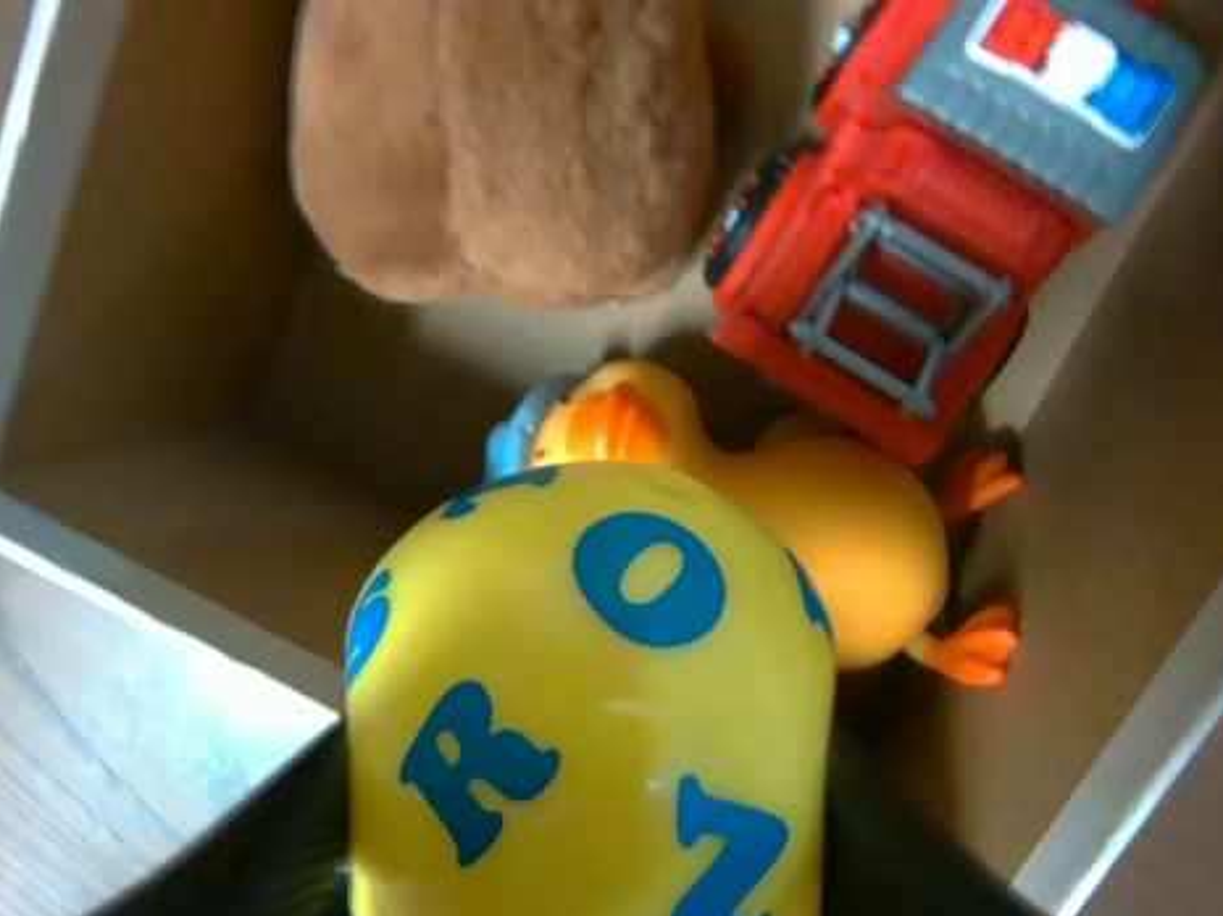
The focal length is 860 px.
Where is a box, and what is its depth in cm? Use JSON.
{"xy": [209, 419], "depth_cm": 20.7}
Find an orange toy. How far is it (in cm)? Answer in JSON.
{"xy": [840, 501], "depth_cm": 16.9}
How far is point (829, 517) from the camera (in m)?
0.168
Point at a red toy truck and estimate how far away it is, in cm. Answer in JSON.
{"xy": [998, 103], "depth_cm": 12.8}
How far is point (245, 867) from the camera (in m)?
0.068
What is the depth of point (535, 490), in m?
0.085
